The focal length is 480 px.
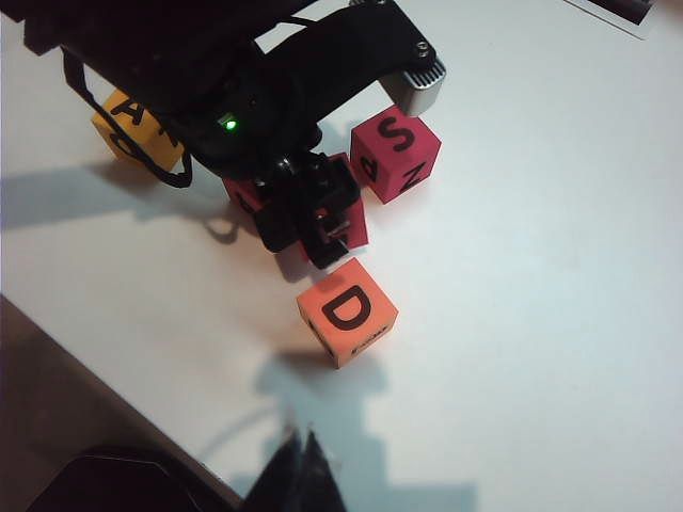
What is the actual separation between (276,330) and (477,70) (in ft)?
1.014

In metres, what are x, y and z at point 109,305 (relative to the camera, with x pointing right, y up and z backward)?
(-0.184, -0.039, -0.376)

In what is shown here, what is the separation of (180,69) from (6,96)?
0.370 meters

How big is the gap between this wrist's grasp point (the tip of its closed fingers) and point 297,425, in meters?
0.267

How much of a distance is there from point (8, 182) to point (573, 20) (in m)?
0.551

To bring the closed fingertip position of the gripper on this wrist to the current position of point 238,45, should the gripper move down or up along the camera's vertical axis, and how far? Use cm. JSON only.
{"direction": "up", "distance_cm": 12.2}

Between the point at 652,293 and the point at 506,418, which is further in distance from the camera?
the point at 652,293

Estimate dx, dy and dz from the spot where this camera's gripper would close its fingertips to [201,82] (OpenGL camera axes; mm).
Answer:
(-49, 105, -98)

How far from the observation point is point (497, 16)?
49.2 centimetres

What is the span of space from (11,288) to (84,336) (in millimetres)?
74

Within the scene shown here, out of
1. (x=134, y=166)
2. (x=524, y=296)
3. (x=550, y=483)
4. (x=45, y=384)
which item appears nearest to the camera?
(x=550, y=483)

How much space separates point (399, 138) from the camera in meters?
0.377

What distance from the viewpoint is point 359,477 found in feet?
1.104

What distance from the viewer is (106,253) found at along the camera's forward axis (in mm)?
392

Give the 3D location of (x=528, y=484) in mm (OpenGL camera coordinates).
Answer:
(125, -159, -337)

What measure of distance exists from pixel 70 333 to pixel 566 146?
439 mm

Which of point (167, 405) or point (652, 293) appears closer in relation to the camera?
point (167, 405)

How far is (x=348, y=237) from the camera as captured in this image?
345 mm

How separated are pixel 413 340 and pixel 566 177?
0.201 metres

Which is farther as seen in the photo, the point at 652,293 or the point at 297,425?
the point at 652,293

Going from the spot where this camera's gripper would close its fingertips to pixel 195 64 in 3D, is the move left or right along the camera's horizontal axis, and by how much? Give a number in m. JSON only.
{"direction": "left", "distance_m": 0.048}

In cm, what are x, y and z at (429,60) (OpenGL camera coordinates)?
(4.0, 9.6, -24.0)

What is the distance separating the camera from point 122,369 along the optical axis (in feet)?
1.179

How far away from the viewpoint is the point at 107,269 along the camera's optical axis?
0.387m

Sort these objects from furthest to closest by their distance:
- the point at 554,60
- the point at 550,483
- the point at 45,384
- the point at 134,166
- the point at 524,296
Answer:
the point at 45,384
the point at 554,60
the point at 134,166
the point at 524,296
the point at 550,483

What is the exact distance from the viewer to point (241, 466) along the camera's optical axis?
338mm

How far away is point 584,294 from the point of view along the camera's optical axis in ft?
1.272
